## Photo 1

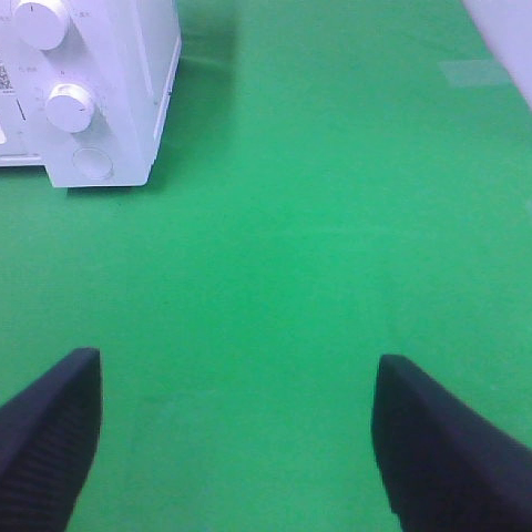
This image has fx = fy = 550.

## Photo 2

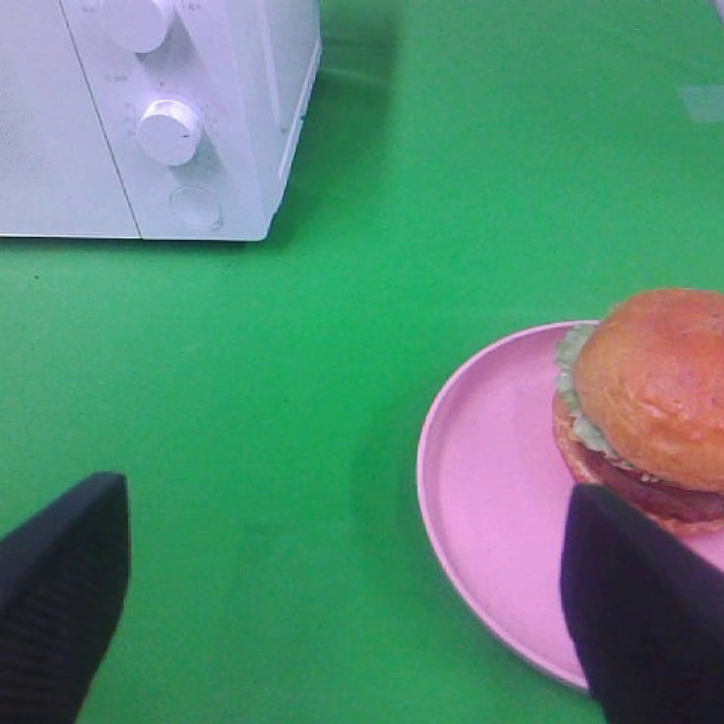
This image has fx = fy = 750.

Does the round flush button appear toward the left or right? left
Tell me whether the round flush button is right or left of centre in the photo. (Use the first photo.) left
